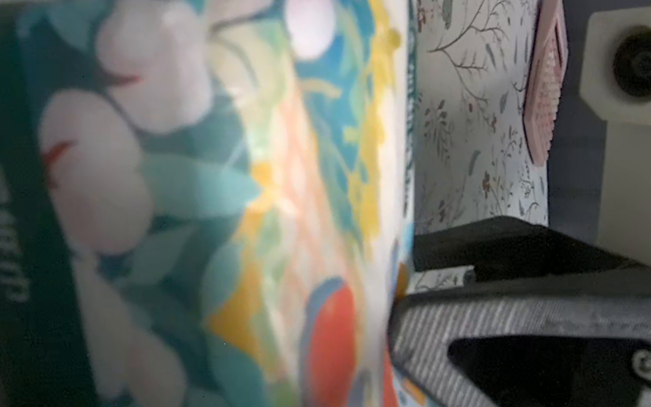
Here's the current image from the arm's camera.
Compute the depth of point column 431, row 17 in camera coordinates. Answer: 28.1 centimetres.
Depth to point column 476, row 95, please. Answer: 36.3 centimetres.
Give the depth of point column 19, row 369 relative to the camera. Answer: 8.2 centimetres.
What's the camera's distance to point column 455, row 105? Answer: 32.5 centimetres.
what is distance of point column 426, row 58 to the camera Answer: 27.8 centimetres.
how far away is point column 256, row 142 from the camera in this shot Answer: 6.9 centimetres.
How far away does point column 230, row 63 sit from the point where this was shot? Answer: 6.4 centimetres.
